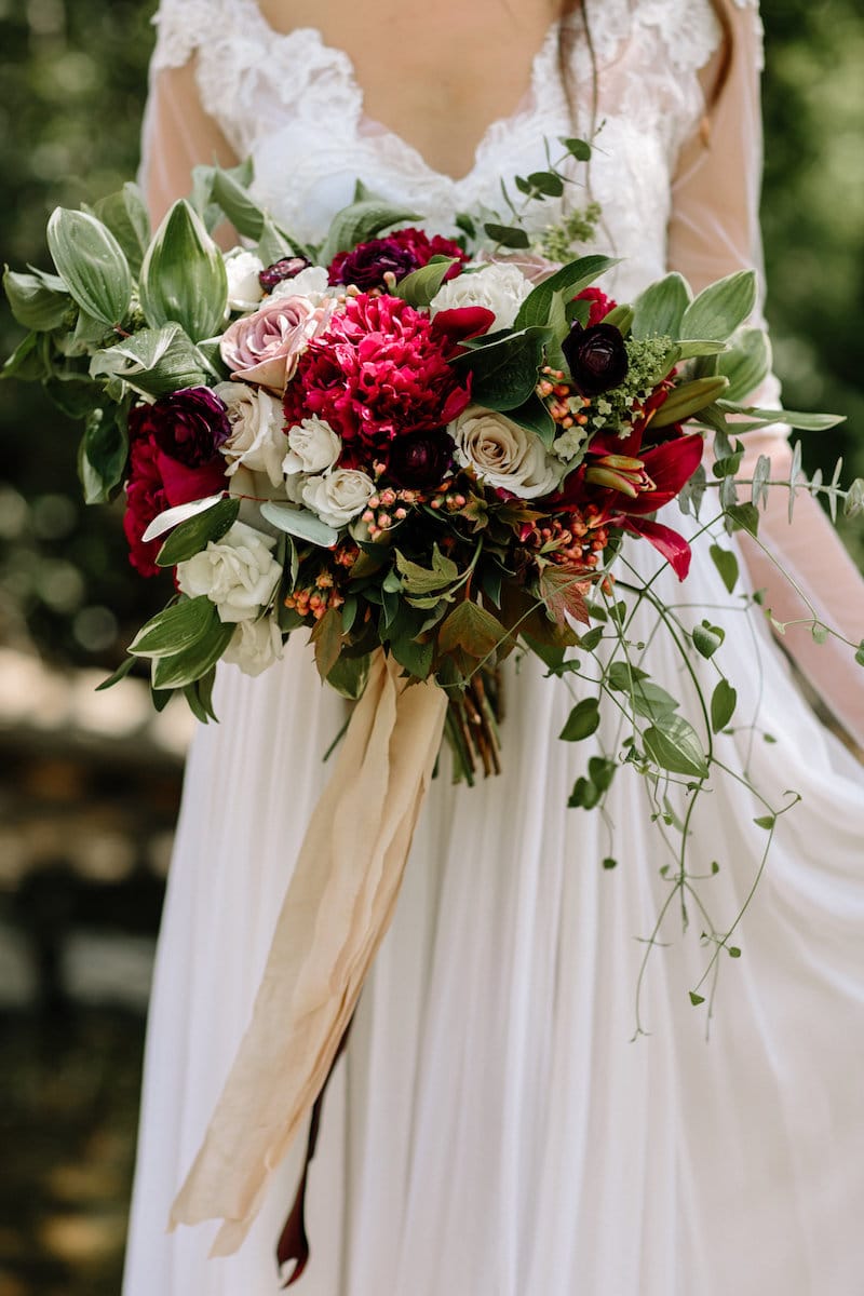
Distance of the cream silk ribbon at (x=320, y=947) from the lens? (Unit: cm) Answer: 129.7 cm.
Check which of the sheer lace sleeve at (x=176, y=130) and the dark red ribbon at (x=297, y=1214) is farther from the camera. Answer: The sheer lace sleeve.
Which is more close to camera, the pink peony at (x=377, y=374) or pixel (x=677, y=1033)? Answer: The pink peony at (x=377, y=374).
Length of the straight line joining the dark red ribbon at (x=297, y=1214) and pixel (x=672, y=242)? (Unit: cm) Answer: 72.0 cm.
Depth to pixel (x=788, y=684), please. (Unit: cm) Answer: 145.5 cm.
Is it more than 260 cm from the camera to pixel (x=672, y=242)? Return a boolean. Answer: False
